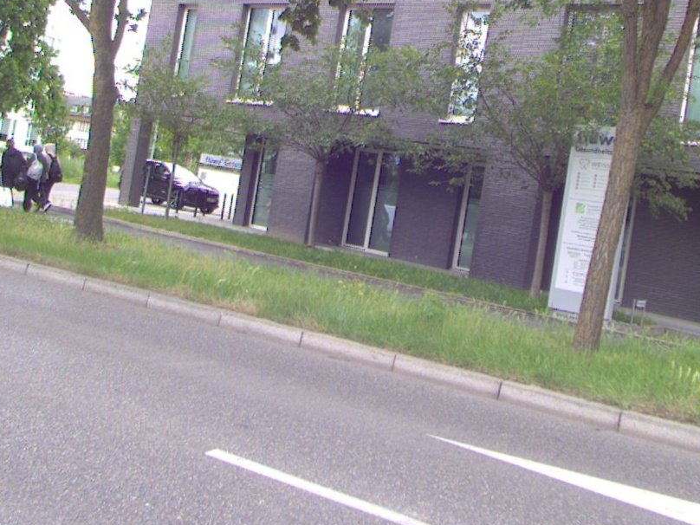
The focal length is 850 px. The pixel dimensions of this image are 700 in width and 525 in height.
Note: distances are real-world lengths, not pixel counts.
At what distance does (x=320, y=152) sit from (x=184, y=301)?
32.0 feet

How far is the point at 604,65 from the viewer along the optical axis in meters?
15.0

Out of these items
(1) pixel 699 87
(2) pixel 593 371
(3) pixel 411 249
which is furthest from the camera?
(3) pixel 411 249

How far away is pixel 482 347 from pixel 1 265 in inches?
238

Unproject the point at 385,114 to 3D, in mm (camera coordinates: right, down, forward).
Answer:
(875, -3535, 20956)

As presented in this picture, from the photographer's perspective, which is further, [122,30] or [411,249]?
[411,249]

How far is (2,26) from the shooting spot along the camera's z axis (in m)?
37.2

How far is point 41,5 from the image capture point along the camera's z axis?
34.5 m

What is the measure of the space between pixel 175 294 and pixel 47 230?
4.61 meters

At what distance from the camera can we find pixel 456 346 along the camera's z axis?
800 cm

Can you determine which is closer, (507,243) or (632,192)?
(632,192)

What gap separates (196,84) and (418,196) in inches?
245

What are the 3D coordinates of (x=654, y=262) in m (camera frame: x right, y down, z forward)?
(6.57, -0.03, 18.51)

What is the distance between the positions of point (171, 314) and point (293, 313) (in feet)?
4.23

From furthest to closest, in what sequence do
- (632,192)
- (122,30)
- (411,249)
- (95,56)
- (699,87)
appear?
(411,249) → (699,87) → (122,30) → (95,56) → (632,192)

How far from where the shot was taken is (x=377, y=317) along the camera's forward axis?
8.78 m

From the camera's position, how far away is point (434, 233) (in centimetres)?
2166

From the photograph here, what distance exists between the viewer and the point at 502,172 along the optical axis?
16312mm

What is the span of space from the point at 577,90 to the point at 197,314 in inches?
319

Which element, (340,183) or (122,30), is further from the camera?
(340,183)

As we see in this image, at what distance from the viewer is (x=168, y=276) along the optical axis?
10064mm

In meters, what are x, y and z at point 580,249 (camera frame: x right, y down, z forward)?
(3.70, -0.22, 13.80)

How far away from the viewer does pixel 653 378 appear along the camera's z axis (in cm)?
768
